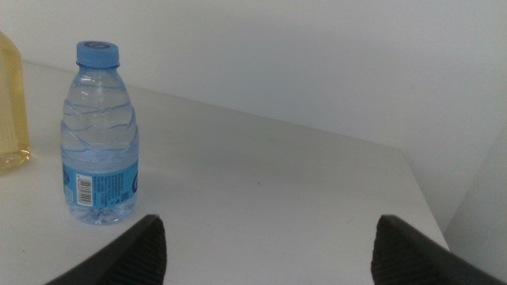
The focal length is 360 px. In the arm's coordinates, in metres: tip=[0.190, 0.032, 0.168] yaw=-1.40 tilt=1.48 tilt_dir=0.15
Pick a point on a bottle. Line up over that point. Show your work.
Bottle: pixel (97, 126)
Going straight down, the gripper lands: below the picture
Offset right in the picture: about -0.129 m
Offset up in the picture: about 0.185 m
Picture right, in the arm's axes = (cos(yaw), sin(yaw)) = (cos(-1.40), sin(-1.40)) = (0.170, -0.985)
Picture up, in the arm's axes = (-sin(yaw), cos(yaw)) = (0.985, 0.170)
Move = offset right * picture right + offset up * picture up = -0.129 * (0.170, -0.985) + 0.185 * (0.985, 0.170) = (0.160, 0.159) m
Goal = tip + move = (0.190, 0.032) + (0.160, 0.159) = (0.350, 0.191) m
Distance to move = sqrt(0.160^2 + 0.159^2) = 0.226 m
Already lined up (within 0.02 m)? 0.226 >= 0.02, so no
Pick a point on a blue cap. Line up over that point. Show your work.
Blue cap: pixel (97, 52)
Going straight down, the gripper lands: below the picture
Offset right in the picture: about -0.131 m
Offset up in the picture: about 0.192 m
Picture right, in the arm's axes = (cos(yaw), sin(yaw)) = (cos(-1.40), sin(-1.40)) = (0.170, -0.985)
Picture up, in the arm's axes = (-sin(yaw), cos(yaw)) = (0.985, 0.170)
Move = offset right * picture right + offset up * picture up = -0.131 * (0.170, -0.985) + 0.192 * (0.985, 0.170) = (0.167, 0.162) m
Goal = tip + move = (0.190, 0.032) + (0.167, 0.162) = (0.357, 0.194) m
Distance to move = sqrt(0.167^2 + 0.162^2) = 0.233 m
Already lined up (within 0.02 m)? 0.233 >= 0.02, so no
